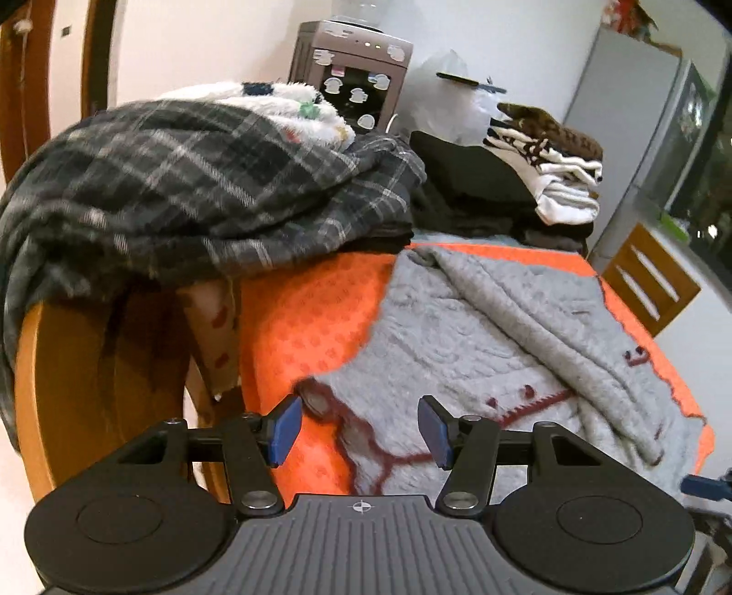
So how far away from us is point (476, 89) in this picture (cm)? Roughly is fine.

72 centimeters

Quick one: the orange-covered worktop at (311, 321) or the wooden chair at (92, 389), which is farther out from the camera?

The orange-covered worktop

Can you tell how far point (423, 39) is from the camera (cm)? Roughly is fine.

88 centimeters

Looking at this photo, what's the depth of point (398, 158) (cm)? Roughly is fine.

41 centimeters

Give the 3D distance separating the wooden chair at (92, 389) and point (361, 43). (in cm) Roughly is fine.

91 centimeters

